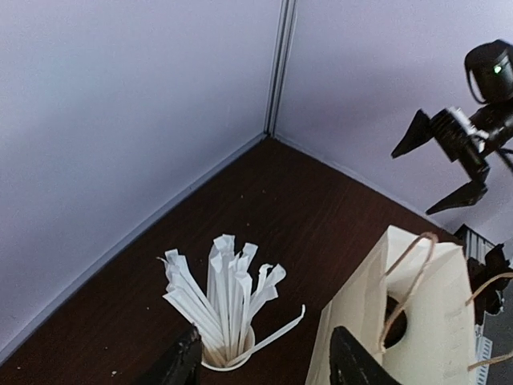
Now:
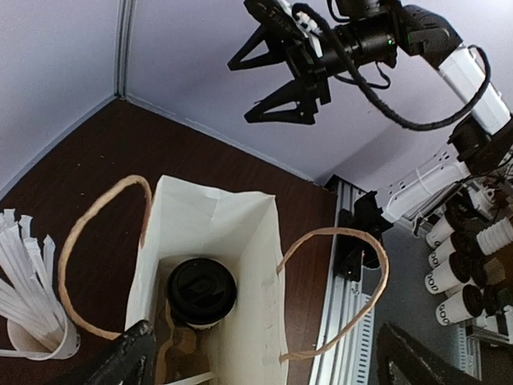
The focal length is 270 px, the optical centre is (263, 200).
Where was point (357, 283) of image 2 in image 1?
[479, 326]
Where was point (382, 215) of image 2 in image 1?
[510, 266]
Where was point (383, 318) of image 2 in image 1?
[497, 361]
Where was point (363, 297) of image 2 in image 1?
[483, 340]
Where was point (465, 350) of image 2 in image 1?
out of view
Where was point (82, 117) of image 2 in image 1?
[237, 151]
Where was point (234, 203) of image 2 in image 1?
[432, 250]
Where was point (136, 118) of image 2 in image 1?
[290, 158]
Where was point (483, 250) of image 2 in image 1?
out of view
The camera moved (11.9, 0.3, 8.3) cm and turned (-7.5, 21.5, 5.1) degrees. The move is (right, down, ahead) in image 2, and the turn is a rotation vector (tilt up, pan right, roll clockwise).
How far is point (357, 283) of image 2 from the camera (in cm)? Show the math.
In image 1: (479, 326)
Lens distortion: too large to triangulate
Depth ≈ 56.2 cm
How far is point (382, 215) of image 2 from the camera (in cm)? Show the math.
In image 1: (510, 266)
Lens distortion: too large to triangulate
Depth ≈ 49.4 cm
